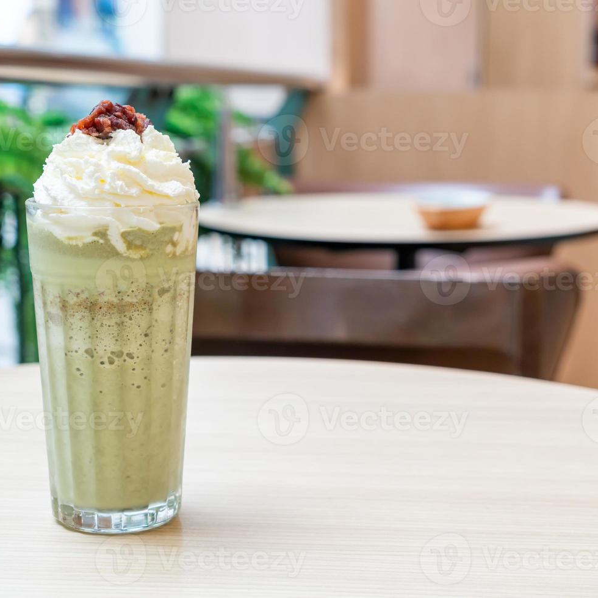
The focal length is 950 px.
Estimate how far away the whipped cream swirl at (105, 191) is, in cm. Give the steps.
Endpoints: (33, 194), (199, 194)
Real size: about 10.2 cm
Apparent size = 199 - 33 = 166 px
Depth = focal length * real size / apparent size = 950 * 10.2 / 166 = 58.4 cm
